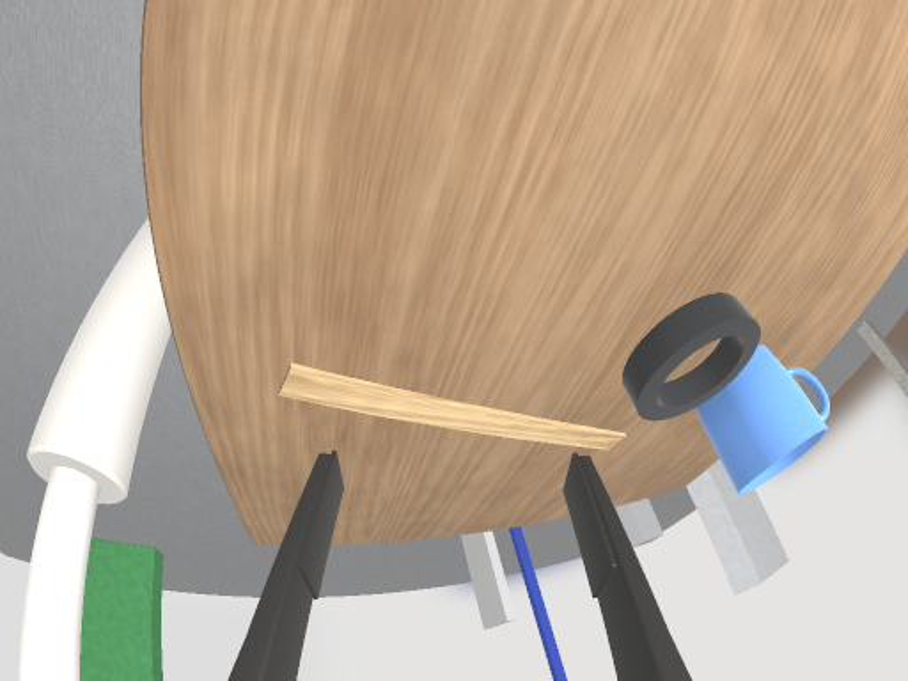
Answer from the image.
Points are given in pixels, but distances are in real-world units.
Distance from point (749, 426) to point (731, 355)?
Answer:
6.2 centimeters
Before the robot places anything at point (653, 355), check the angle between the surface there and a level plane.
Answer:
89°
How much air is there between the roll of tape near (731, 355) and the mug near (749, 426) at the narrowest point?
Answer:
1.4 centimeters
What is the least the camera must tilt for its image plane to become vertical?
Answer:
42°
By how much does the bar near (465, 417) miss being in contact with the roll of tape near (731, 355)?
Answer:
4.4 centimeters
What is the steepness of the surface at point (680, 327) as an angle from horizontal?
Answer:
90°
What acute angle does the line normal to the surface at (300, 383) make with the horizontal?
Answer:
90°
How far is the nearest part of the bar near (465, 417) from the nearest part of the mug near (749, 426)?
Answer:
7.3 centimeters
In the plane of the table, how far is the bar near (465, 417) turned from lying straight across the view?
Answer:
33°
